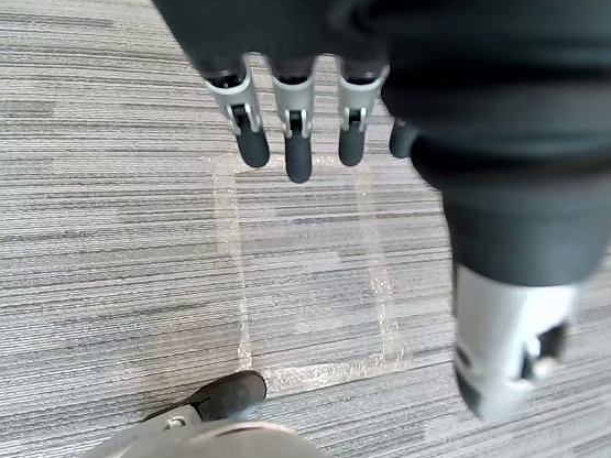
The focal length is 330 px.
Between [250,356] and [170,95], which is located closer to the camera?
[250,356]

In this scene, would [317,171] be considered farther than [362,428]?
Yes

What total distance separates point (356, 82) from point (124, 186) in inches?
21.45

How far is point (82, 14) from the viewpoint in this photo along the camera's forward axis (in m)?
0.648

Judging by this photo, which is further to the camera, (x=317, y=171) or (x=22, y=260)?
(x=317, y=171)

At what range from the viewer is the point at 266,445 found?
175 mm

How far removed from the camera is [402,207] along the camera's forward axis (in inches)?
27.00

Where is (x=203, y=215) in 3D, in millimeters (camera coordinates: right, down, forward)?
(-174, -24, 588)

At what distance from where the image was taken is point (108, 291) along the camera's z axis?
0.527 metres

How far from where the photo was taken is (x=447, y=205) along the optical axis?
4.9 cm

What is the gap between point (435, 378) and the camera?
0.591m

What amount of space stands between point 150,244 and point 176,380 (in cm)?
21.4

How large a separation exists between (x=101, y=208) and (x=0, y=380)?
0.879 ft

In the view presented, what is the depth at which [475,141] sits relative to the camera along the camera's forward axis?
0.136 ft

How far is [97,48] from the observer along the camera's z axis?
2.083ft

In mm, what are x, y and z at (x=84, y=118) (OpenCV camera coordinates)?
(-370, -186, 592)

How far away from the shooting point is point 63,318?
0.506m

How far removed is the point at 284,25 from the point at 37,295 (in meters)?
0.603

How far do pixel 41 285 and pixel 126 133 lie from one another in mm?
274

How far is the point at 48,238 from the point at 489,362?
630 millimetres

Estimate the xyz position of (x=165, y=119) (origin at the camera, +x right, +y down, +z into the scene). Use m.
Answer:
(-0.249, -0.197, 0.624)
